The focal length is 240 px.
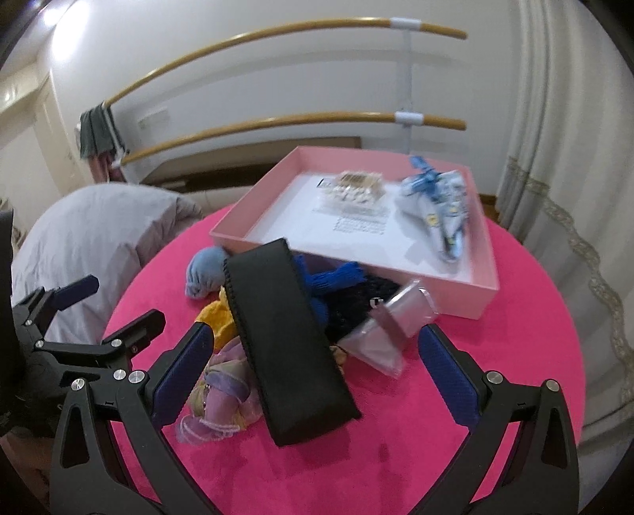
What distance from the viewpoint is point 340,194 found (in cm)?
28.6

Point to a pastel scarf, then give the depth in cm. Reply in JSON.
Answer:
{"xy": [221, 396], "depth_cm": 11.0}

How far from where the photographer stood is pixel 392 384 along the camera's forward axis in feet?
0.488

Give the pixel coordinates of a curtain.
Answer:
(574, 199)

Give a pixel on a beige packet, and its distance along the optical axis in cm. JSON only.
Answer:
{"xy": [356, 190], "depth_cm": 28.0}

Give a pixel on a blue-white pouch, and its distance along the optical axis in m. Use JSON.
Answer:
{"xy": [440, 210], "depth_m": 0.210}

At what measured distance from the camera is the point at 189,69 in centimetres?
87.4

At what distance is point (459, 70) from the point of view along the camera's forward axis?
72.5 centimetres

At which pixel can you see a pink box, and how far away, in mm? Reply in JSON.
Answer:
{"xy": [456, 293], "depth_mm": 157}

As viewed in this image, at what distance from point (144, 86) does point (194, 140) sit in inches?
25.08

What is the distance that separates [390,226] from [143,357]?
12.08 inches

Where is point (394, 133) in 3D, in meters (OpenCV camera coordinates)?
(0.396, -0.605, 1.051)

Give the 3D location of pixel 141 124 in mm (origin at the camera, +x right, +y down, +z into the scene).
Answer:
(-1104, -844, 1109)

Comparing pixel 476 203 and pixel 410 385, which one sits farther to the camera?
pixel 476 203

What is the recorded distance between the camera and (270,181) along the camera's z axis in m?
0.309

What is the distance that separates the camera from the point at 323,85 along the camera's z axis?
3.057ft

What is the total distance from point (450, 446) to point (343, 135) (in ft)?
4.072

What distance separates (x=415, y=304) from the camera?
0.153 meters

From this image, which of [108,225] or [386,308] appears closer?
[386,308]

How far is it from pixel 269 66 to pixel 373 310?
1197 millimetres

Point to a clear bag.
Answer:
(388,329)

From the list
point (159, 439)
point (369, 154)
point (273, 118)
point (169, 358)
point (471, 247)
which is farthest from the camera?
point (273, 118)

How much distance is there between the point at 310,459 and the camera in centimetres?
12.0
